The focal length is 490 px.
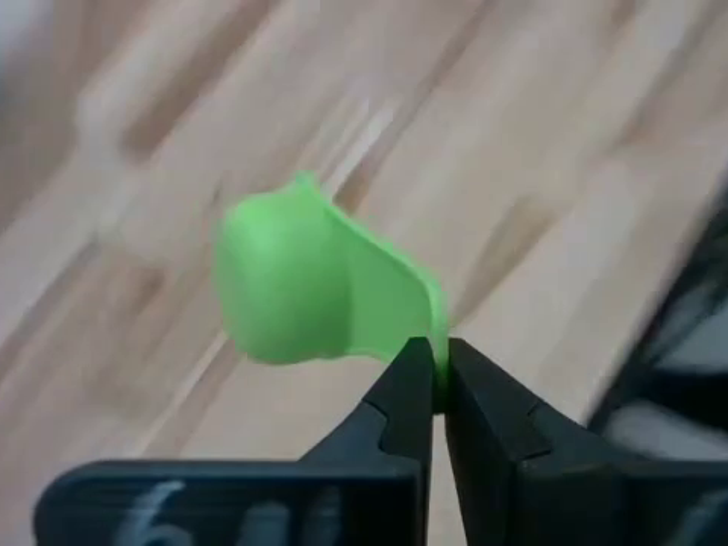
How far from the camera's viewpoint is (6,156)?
24.9 centimetres

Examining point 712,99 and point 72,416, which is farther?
point 712,99

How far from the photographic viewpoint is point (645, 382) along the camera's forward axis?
33.4 centimetres

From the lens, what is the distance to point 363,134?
28.6 cm

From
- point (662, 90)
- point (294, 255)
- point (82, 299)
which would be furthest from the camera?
point (662, 90)

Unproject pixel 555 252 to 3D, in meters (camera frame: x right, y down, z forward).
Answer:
(0.127, -0.013, 0.315)

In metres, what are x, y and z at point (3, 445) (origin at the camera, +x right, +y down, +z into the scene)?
(-0.178, 0.085, 0.252)

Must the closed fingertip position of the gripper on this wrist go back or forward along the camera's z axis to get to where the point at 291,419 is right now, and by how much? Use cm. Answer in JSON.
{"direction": "forward", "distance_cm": 17.3}

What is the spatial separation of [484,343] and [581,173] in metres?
0.131

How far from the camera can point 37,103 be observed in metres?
0.251

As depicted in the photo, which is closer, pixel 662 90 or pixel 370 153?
pixel 370 153

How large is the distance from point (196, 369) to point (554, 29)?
0.303 meters

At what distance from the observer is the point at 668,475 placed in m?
0.034

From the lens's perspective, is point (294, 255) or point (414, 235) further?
point (414, 235)

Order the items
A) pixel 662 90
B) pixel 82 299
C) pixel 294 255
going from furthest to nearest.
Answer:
pixel 662 90
pixel 82 299
pixel 294 255

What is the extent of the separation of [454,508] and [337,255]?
22.9cm

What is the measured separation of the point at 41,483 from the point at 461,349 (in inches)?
10.18

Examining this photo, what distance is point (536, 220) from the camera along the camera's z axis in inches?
12.28

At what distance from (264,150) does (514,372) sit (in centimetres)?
20.4

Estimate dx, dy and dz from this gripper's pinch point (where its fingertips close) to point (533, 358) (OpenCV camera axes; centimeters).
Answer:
(9.3, 3.6, 20.6)

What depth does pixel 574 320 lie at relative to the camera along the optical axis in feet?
1.050

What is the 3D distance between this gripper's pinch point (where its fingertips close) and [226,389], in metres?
0.194

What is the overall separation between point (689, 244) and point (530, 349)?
0.148m

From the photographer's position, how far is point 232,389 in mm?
275

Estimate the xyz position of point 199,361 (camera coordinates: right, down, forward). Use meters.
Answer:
(-0.088, 0.048, 0.271)

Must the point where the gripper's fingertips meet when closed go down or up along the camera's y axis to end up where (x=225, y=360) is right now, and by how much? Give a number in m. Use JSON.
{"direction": "down", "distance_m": 0.028}

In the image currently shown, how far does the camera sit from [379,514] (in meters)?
0.035
